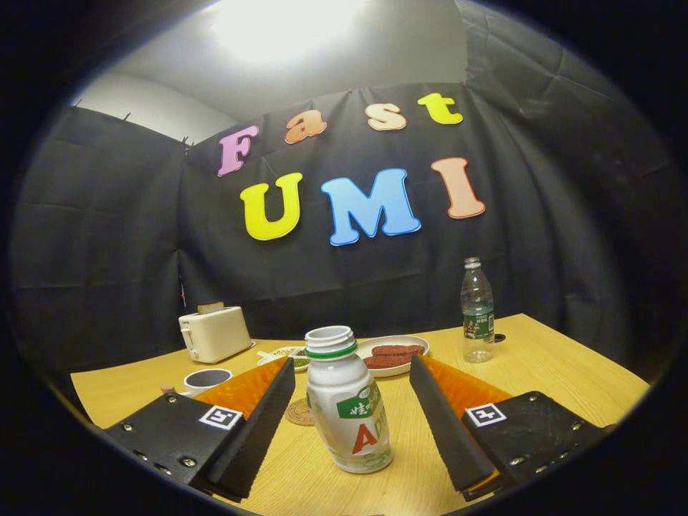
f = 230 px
Estimate the distance between the camera and the grey cup @ (206, 379).
A. 13.6 cm
B. 113.5 cm
C. 27.6 cm
D. 55.9 cm
C.

Nearer to camera: the white plate @ (417, 342), or the cream toaster @ (214, 332)?
A. the white plate
B. the cream toaster
A.

What distance separates the round coaster @ (299, 412) from the camera?
A. 74.5 cm
B. 46.4 cm
C. 28.8 cm
D. 119.8 cm
C.

Camera-to-point (224, 248) range?
A. 110.3 cm
B. 26.8 cm
C. 54.4 cm
D. 13.2 cm
A.

Estimate depth: point (360, 442).
A. 11.8 cm
B. 7.8 cm
A.

distance camera the small white juice bottle @ (347, 405)
A. 78.7 cm
B. 12.5 cm
C. 42.6 cm
D. 23.0 cm
B.

